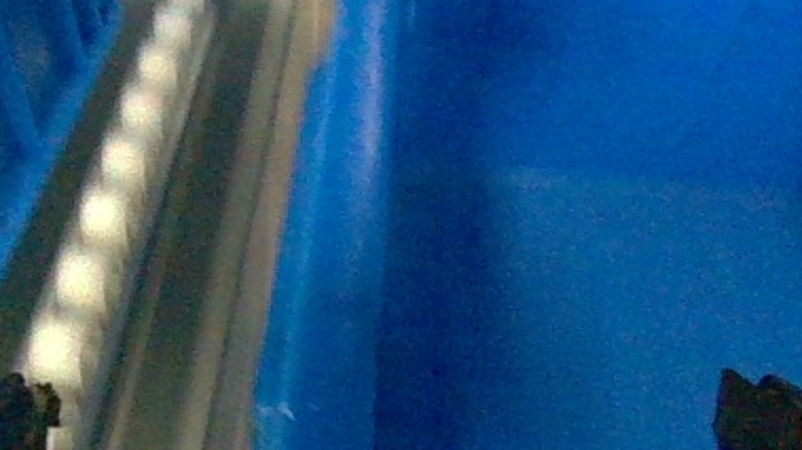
Input: How much do the fingers need to go left or right to get in line with the roller rail at pixel 115,225 in inches?
Output: 4.1 inches left or so.
Input: 20 inches forward along the gripper axis — would that still leave it short of the roller rail at pixel 115,225?
Output: no
